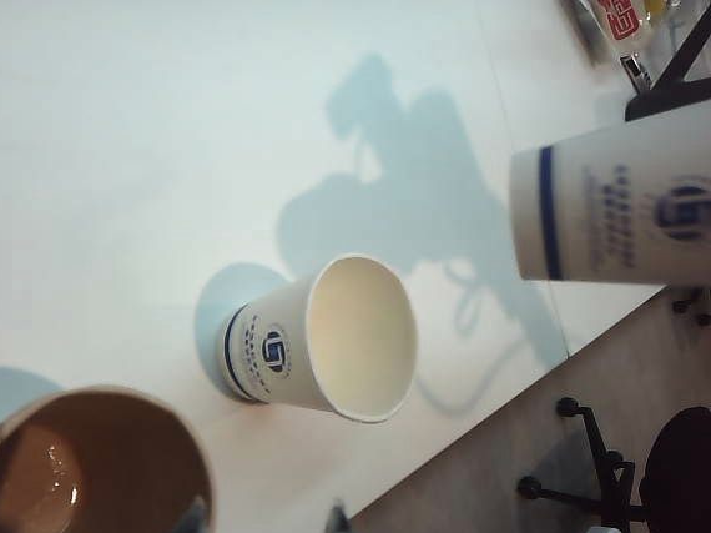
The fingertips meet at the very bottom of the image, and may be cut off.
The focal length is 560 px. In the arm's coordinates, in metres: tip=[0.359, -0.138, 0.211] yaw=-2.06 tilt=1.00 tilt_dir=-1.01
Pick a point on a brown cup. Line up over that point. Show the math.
Brown cup: at (62, 492)
Spot straight below the gripper: (22, 497)
Error right in the image ≈ 0.015 m
Error up in the image ≈ 0.002 m
Image right, in the arm's axes = (cos(yaw), sin(yaw)) = (cos(-2.06), sin(-2.06)) = (-0.470, -0.883)
Image up, in the arm's axes = (-sin(yaw), cos(yaw)) = (0.883, -0.470)
Move = error right × image right + error up × image up = 0.015 × (-0.470, -0.883) + 0.002 × (0.883, -0.470) = (-0.005, -0.014) m
Goal = tip + move = (0.359, -0.138) + (-0.005, -0.014) = (0.354, -0.152) m
Length of the move = √((-0.005)² + (-0.014)²) = 0.015 m
Lined up to begin with (within 0.02 m)? 0.015 < 0.02, so yes
